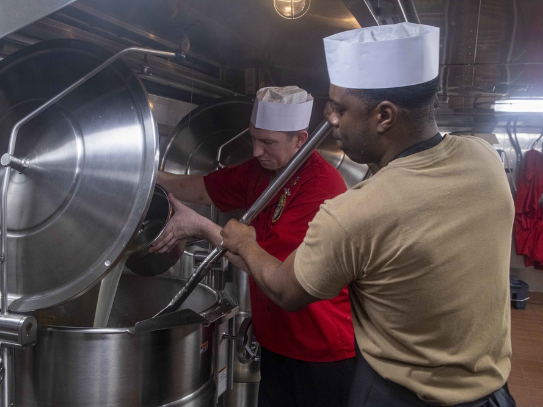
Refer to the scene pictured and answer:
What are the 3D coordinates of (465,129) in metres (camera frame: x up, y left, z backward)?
(0.70, -1.85, -4.86)

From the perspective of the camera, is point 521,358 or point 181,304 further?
point 521,358

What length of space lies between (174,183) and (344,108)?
3.16ft

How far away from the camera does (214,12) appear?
5.62 ft

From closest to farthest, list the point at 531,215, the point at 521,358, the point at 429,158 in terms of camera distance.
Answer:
the point at 429,158
the point at 521,358
the point at 531,215

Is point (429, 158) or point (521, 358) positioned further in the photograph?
point (521, 358)

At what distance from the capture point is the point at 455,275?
876 mm

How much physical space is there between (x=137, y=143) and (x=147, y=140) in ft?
0.07

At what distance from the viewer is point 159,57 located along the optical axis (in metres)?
1.72

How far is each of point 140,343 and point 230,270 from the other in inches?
37.5

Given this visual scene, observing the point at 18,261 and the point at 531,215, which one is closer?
the point at 18,261

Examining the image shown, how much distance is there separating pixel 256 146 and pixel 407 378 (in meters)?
0.93

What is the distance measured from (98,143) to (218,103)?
111 cm

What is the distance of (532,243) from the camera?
5.28m

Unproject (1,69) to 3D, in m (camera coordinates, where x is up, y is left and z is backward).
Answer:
(0.27, 0.55, -1.04)

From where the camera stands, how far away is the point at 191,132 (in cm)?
204

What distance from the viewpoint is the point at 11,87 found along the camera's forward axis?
3.45ft

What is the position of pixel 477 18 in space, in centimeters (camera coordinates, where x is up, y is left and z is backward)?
(58, -65, -161)

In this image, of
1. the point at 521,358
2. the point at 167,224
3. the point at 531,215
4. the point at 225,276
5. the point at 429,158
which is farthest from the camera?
the point at 531,215

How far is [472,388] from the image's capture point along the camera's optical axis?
3.07 ft

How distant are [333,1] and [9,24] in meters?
1.02

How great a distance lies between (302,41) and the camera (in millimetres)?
2034

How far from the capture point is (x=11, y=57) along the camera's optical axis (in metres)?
1.04
